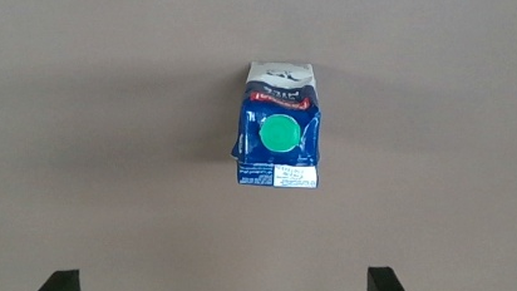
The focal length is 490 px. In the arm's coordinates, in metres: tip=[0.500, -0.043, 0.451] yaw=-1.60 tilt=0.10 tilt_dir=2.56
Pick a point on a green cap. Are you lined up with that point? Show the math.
Green cap: pixel (280, 132)
Where the gripper would land: (256, 106)
Gap right in the picture ~ 0.021 m
Gap up in the picture ~ -0.018 m
Picture right, in the arm's axes = (cos(yaw), sin(yaw)) = (cos(-1.60), sin(-1.60)) = (-0.029, -1.000)
Picture up, in the arm's axes = (-sin(yaw), cos(yaw)) = (1.000, -0.029)
Move = gap right * picture right + gap up * picture up = 0.021 * (-0.029, -1.000) + (-0.018) * (1.000, -0.029) = (-0.019, -0.020) m
Target = tip + move = (0.500, -0.043) + (-0.019, -0.020) = (0.481, -0.063) m
Distance to move = sqrt((-0.019)**2 + (-0.020)**2) = 0.028 m
Lined up (within 0.02 m)? 0.028 >= 0.02, so no
